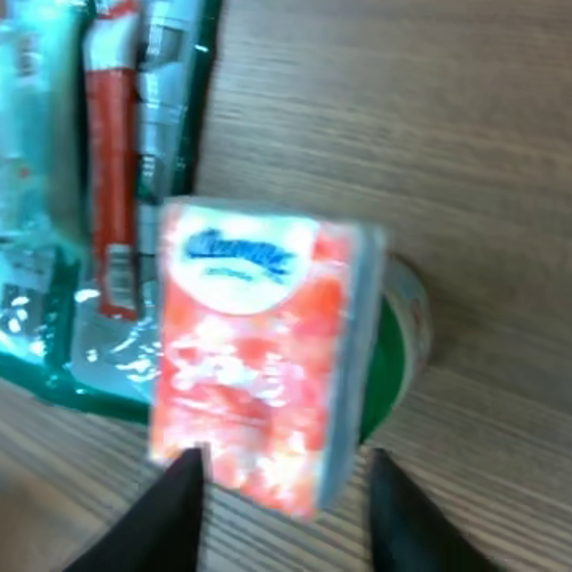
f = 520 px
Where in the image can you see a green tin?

column 399, row 337

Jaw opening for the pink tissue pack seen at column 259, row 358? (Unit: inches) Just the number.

2

